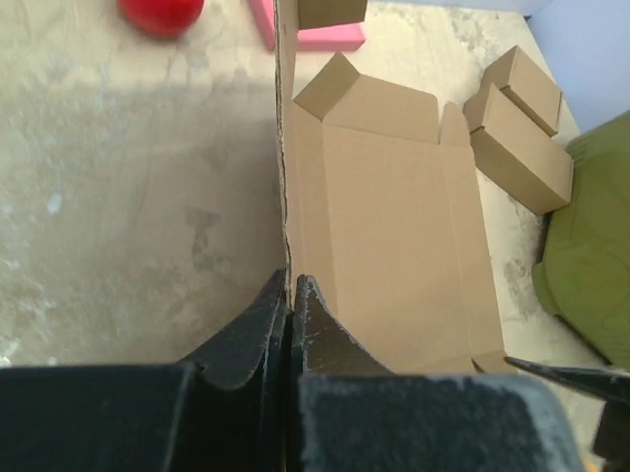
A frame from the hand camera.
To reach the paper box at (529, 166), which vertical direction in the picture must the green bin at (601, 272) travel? up
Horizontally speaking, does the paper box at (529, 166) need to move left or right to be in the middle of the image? left
